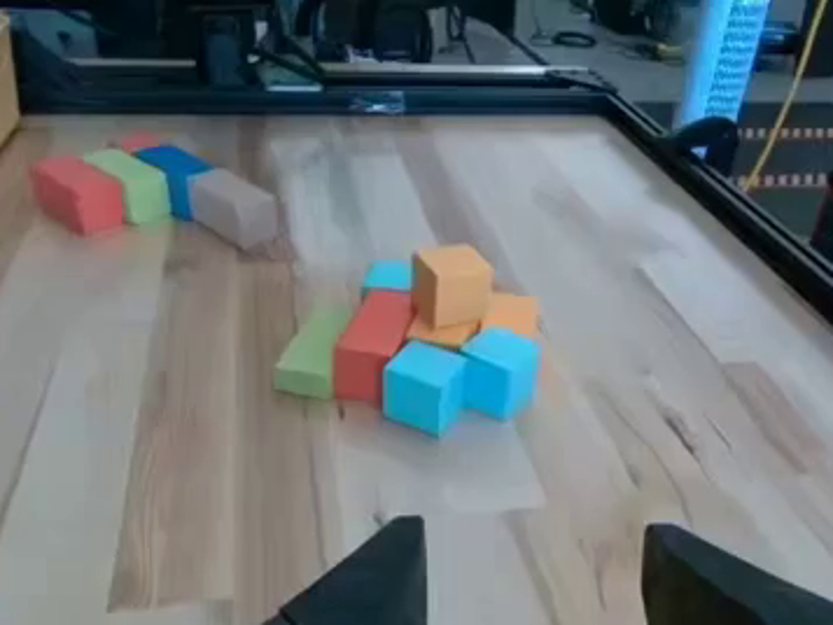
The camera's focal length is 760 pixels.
<question>To shift a digital zoom from framing the blue block @ (500, 355) to framing the red block @ (372, 339), which horizontal direction must the view pan in the image, left or right?</question>
<answer>left</answer>
<question>Taking the gripper as zero, is the red block @ (372, 339)'s sideways error toward the camera's left or right?</question>
<answer>left</answer>
